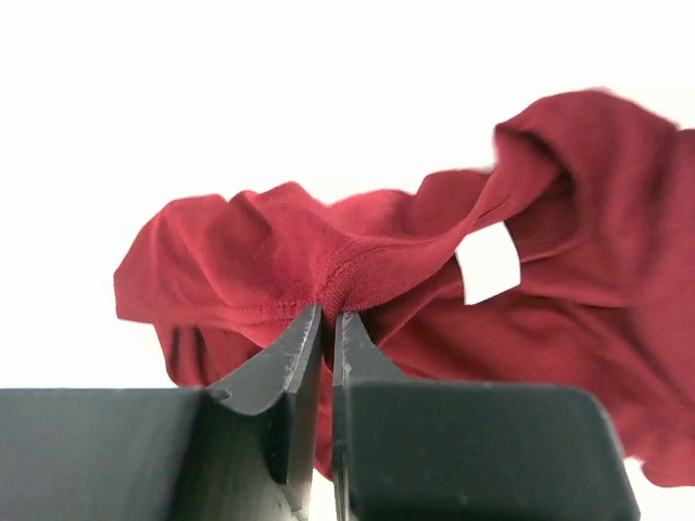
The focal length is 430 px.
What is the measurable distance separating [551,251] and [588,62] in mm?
129

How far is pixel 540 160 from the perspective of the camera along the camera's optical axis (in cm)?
24.7

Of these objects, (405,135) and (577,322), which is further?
(405,135)

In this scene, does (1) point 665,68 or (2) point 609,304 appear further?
(1) point 665,68

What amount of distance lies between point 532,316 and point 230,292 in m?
0.184

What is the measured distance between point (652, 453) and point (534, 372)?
93 mm

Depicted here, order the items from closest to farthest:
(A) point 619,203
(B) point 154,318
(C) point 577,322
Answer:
(A) point 619,203 → (C) point 577,322 → (B) point 154,318

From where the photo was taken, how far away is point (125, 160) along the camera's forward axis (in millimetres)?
298

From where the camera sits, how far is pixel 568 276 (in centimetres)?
25.0

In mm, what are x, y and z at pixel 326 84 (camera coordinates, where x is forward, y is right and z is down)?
(282, -12, -122)

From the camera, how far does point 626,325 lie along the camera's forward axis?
0.251 metres

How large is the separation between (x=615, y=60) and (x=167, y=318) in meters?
0.334

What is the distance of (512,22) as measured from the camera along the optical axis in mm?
269

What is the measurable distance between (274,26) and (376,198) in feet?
0.441

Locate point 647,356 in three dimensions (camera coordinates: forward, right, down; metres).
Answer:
(0.250, 0.181, 0.053)

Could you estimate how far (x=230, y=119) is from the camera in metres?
0.289

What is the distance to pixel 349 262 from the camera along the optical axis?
15.3cm

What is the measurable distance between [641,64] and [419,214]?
175 mm

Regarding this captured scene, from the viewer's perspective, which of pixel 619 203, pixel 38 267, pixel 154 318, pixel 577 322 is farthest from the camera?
pixel 38 267

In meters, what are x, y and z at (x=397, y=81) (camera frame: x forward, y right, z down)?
(0.279, 0.036, -0.122)

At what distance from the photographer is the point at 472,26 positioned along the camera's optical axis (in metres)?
0.271

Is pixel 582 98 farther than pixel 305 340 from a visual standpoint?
Yes

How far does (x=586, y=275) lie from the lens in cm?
24.8
